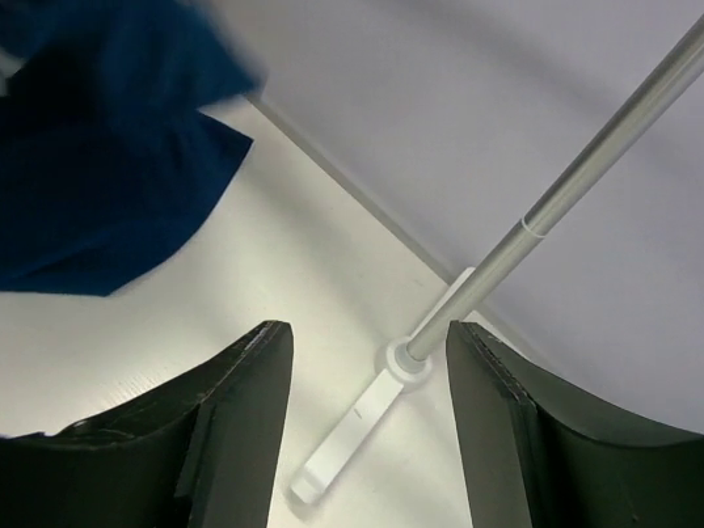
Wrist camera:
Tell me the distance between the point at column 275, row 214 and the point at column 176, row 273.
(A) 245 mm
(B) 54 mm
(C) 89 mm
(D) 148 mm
D
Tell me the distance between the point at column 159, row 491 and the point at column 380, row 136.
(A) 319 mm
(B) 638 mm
B
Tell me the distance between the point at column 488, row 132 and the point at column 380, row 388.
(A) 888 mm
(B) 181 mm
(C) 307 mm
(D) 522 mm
C
